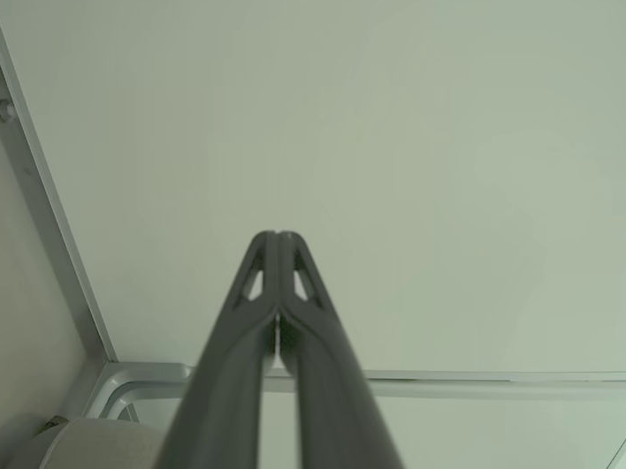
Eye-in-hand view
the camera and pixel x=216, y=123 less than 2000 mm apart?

Yep

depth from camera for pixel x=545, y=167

64.3 cm

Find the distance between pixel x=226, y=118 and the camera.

61.1 cm

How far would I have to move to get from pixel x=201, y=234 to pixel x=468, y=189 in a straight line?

42.6 cm

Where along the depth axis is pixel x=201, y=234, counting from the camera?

71.9 cm

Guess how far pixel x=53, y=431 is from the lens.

65.9 cm

